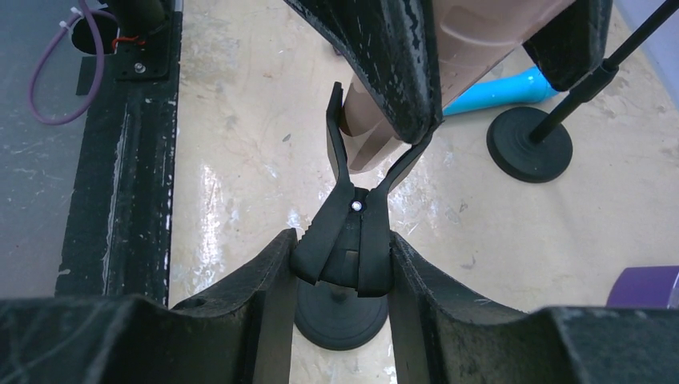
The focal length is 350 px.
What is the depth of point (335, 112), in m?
0.135
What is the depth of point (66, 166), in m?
0.414
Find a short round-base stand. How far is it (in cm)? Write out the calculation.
Pixel: (533, 160)
Edge pixels: (495, 119), (563, 170)
Apparent size = √((563 - 495)² + (170 - 119)²) = 85 px
True size ≈ 10.6 cm
Distance = focal length · true size / apparent size = 350 · 10.6 / 85 = 43.6 cm
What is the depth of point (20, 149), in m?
0.420
